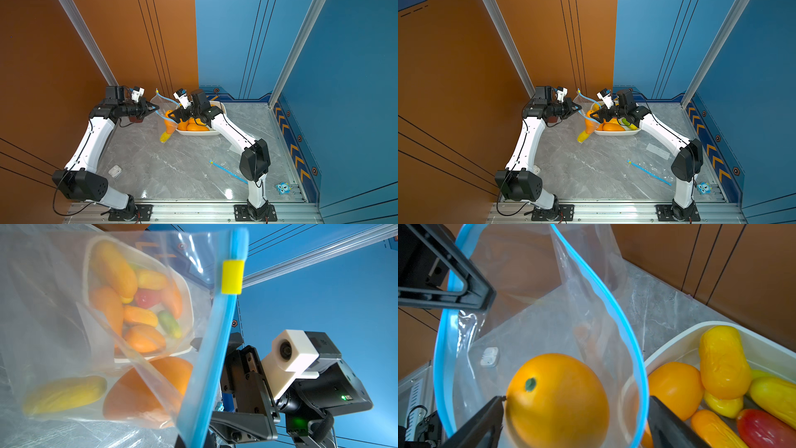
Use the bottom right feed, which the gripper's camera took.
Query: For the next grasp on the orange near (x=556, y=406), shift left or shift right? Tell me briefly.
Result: To grasp the orange near (x=556, y=406), the jaws have to slide left.
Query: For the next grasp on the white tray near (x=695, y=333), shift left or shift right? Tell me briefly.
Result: To grasp the white tray near (x=695, y=333), the jaws have to slide right.
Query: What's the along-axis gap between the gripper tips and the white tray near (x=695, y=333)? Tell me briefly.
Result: The gripper's remaining advance to be level with the white tray near (x=695, y=333) is 19.6 centimeters.
